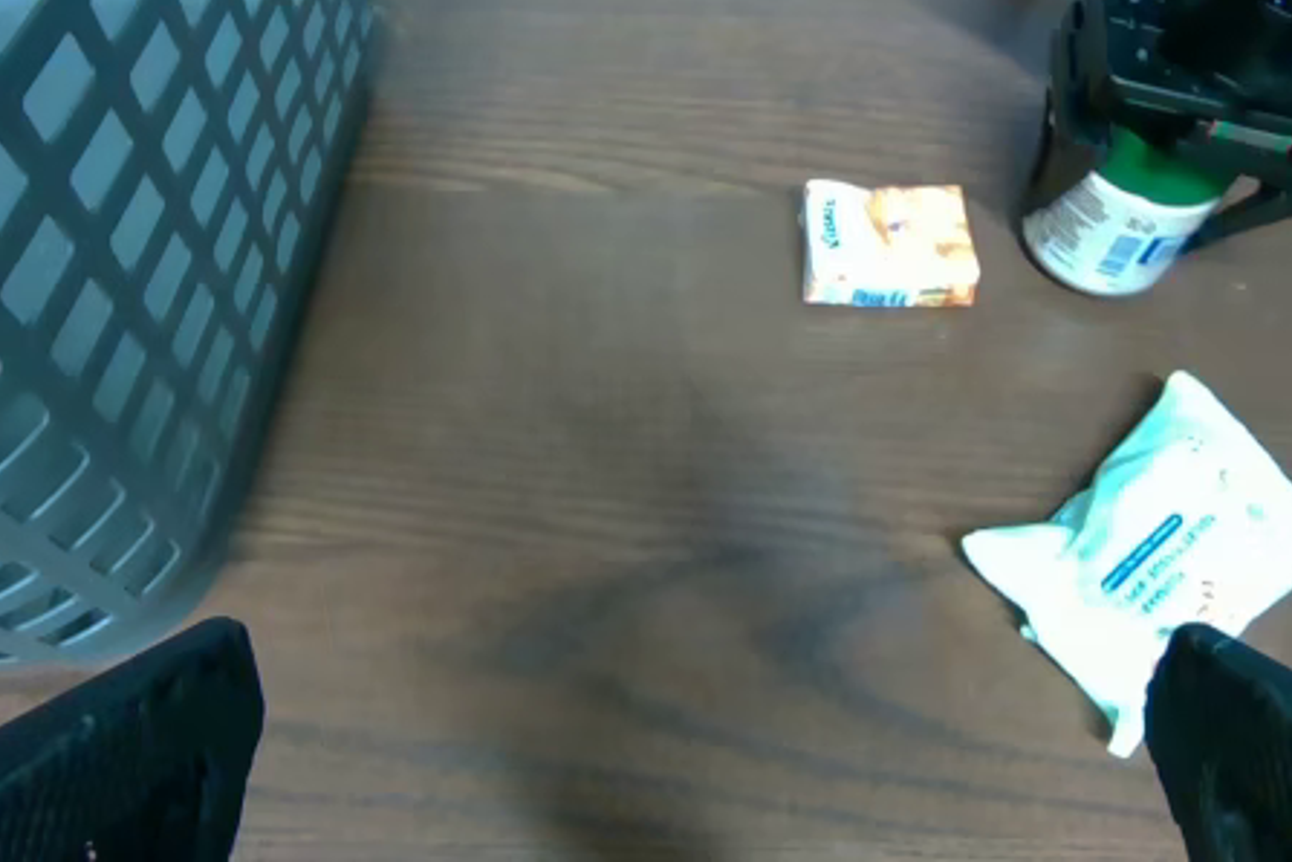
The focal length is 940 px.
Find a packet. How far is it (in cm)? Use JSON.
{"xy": [1189, 539], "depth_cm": 32.8}
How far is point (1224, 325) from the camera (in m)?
0.414
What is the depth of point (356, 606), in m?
0.334
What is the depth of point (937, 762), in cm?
30.9
